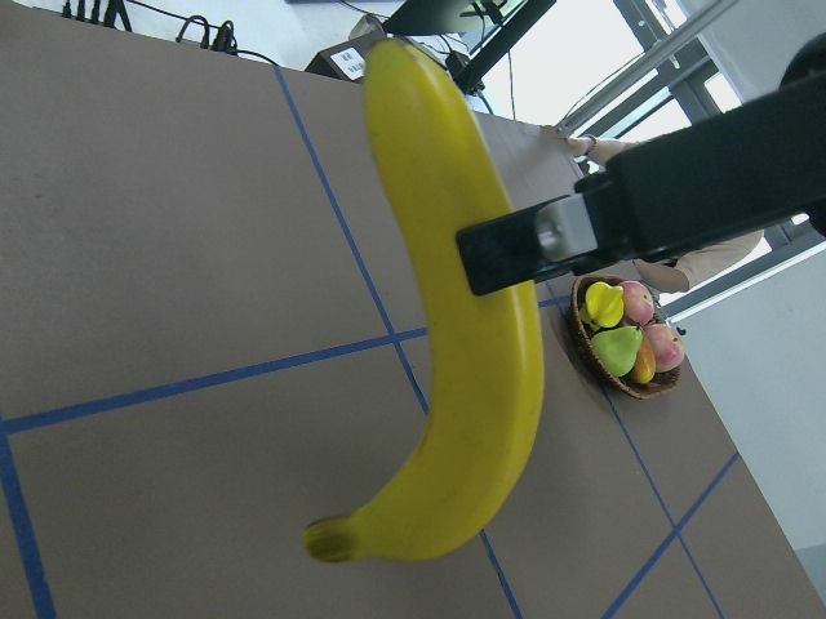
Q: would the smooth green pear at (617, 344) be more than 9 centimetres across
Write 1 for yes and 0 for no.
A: 0
